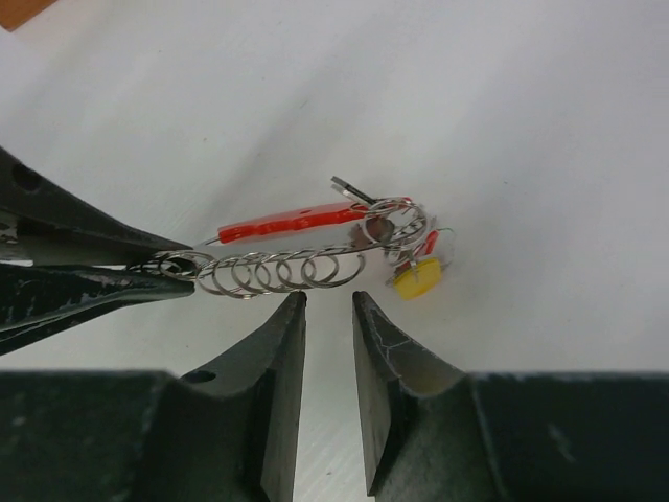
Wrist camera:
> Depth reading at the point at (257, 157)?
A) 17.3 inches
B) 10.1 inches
B) 10.1 inches
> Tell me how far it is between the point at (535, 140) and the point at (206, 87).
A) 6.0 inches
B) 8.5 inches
B) 8.5 inches
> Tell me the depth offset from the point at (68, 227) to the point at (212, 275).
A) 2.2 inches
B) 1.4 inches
B) 1.4 inches
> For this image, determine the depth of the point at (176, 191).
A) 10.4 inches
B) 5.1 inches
A) 10.4 inches
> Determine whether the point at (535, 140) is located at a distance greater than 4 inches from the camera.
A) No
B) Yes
B) Yes
